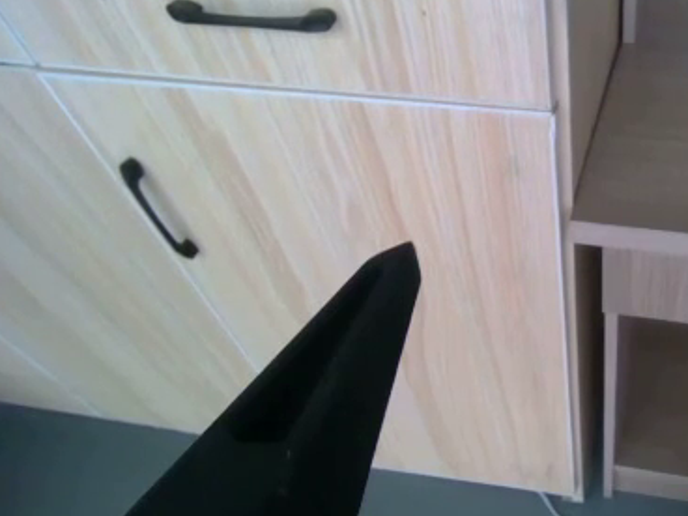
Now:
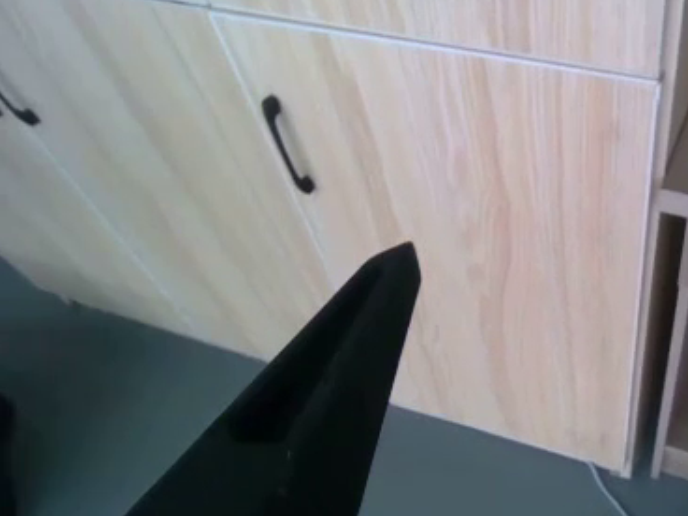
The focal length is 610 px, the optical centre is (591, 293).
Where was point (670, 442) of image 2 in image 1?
[618, 461]
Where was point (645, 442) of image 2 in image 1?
[593, 464]
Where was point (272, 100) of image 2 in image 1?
[131, 162]
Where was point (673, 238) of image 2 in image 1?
[591, 269]
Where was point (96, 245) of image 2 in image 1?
out of view
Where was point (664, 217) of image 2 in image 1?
[579, 249]
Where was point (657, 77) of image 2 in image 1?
[550, 108]
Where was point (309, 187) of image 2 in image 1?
[191, 251]
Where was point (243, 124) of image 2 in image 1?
[103, 191]
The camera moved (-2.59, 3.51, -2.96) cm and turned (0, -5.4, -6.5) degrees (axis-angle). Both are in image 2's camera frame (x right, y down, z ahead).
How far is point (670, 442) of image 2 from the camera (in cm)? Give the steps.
Same point in image 1: (618, 461)
Lens distortion: small
Without the rotation = (618, 461) rotated by (0, 5.4, 6.5) degrees = (656, 467)
Parallax in y = 467 - 442 = 25 px
Pixels from centre = 467 - 293 = 174 px
Depth = (focal length * move down - pixels from centre * move ahead) / parallax = (610 * 3.51 - 174 * (-2.96)) / 25 = (2141.1 - (-515.04)) / 25 = 2656.14 / 25 = 106.2 cm
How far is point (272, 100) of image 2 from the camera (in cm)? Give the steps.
Same point in image 1: (131, 162)
Lens distortion: too large to triangulate
Depth by eye ~ 63.9 cm
